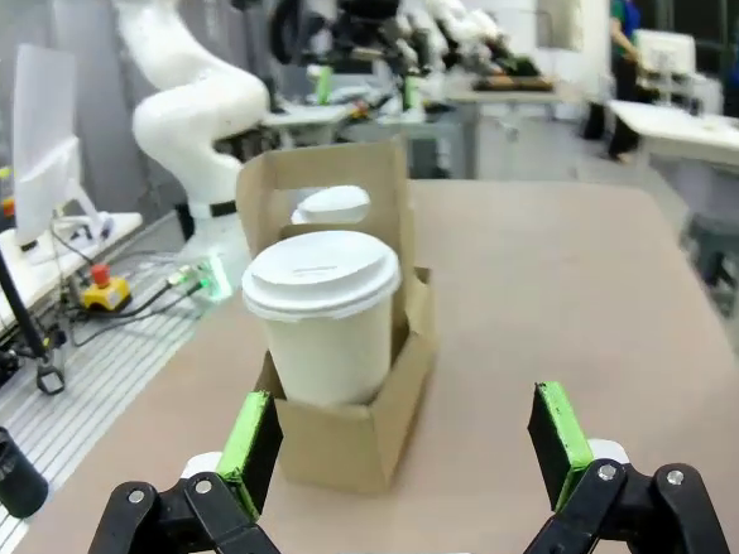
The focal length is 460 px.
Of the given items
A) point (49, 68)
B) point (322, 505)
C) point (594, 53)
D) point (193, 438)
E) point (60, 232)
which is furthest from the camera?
point (594, 53)

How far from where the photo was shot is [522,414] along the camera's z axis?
1.155 ft

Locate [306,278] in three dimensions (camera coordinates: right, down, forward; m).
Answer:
(-0.032, 0.001, 0.234)

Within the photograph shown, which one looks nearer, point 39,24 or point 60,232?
point 60,232

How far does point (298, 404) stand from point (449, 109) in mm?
2436

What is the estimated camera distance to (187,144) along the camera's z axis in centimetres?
69.1

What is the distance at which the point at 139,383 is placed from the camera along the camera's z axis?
0.660 metres

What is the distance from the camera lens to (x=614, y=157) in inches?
152.07

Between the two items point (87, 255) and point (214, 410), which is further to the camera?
point (87, 255)

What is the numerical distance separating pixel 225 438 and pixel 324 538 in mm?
135

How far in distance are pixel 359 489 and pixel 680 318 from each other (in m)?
0.380

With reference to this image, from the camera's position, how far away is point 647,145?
133.6cm

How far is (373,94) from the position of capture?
2.778m

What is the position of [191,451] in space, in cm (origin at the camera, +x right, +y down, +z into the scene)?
(-15.3, 14.9, 35.6)

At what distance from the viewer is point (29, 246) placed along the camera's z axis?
38.95 inches

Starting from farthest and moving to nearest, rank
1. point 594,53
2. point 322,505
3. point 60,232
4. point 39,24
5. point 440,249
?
point 594,53, point 39,24, point 60,232, point 440,249, point 322,505

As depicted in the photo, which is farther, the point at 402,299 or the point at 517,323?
the point at 517,323

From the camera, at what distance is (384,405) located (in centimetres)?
28.6

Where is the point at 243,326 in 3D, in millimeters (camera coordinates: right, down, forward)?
(-146, 57, 518)

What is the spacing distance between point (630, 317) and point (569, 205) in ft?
1.078

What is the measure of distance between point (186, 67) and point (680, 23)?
6488 millimetres

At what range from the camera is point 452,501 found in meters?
0.291

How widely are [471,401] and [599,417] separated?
110mm
